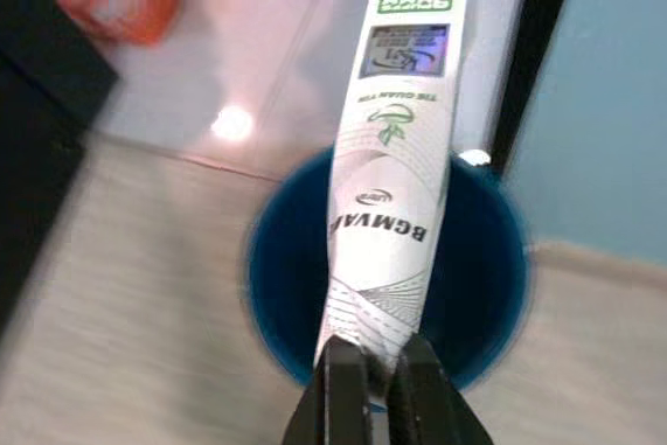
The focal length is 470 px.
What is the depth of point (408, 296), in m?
0.111
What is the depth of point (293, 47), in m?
0.979
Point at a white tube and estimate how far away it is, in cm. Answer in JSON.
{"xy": [395, 204], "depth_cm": 12.1}
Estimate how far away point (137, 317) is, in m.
0.878
